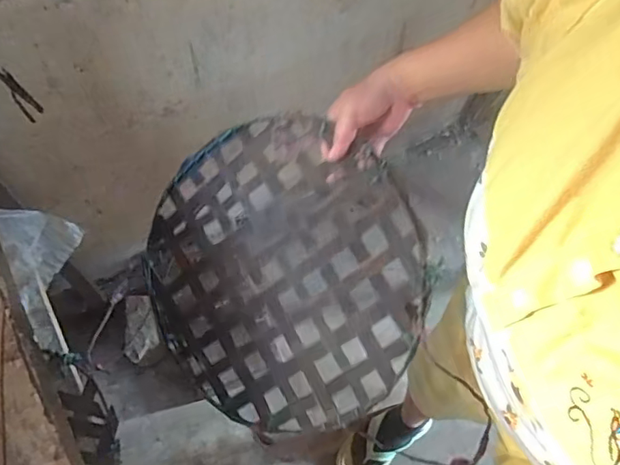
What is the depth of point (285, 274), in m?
0.614
